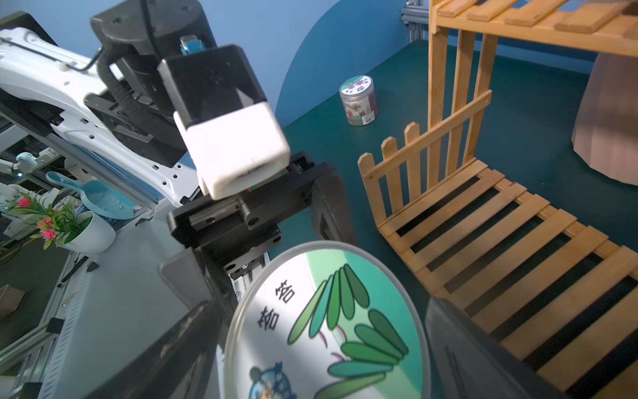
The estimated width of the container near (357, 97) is 3.0 in.
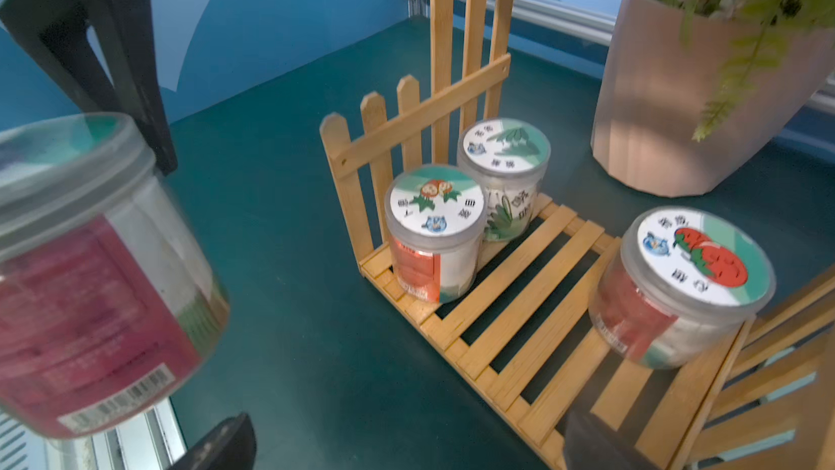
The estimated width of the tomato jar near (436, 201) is 2.9 in.
